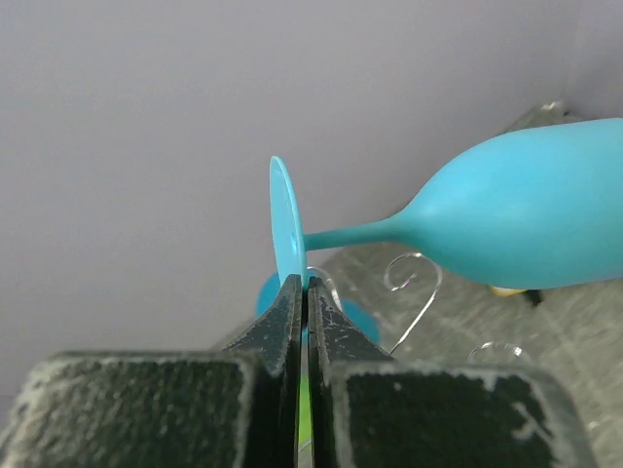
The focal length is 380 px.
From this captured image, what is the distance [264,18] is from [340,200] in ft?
1.133

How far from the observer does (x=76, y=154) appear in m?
0.443

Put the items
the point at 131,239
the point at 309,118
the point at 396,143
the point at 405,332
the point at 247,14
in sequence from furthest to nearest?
the point at 396,143 → the point at 405,332 → the point at 309,118 → the point at 131,239 → the point at 247,14

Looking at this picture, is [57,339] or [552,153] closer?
[552,153]

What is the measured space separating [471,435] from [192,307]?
27.60 inches

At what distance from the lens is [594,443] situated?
1.598ft

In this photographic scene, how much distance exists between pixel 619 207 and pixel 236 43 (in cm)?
44.4

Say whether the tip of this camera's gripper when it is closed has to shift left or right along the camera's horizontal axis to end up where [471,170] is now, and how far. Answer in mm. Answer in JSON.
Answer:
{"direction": "right", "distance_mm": 66}

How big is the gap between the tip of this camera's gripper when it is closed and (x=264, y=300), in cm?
23.9

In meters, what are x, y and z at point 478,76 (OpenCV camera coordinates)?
(0.315, -0.300, 0.709)

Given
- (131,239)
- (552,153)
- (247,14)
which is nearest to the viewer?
(552,153)

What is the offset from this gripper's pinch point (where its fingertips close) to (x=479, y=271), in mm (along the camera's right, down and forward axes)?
(72, -4, 15)

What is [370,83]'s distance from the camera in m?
0.596

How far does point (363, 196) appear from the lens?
29.40 inches

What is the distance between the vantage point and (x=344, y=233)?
0.164 m

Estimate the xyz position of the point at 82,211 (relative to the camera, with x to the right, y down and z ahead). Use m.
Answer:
(-0.292, -0.033, 0.484)

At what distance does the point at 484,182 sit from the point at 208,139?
435mm

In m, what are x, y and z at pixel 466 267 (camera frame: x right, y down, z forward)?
(0.068, 0.013, 0.165)

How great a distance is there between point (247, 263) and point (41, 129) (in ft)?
1.224

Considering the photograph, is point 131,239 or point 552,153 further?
point 131,239

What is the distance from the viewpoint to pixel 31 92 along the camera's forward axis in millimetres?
388

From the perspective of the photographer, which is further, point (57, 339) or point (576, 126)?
point (57, 339)

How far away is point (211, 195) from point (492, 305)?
0.489 m

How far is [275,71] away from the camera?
1.673ft

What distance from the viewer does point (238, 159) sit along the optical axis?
56.0cm

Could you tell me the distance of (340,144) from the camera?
0.641 m

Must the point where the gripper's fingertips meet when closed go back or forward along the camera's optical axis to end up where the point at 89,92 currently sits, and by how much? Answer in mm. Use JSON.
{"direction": "forward", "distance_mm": 265}
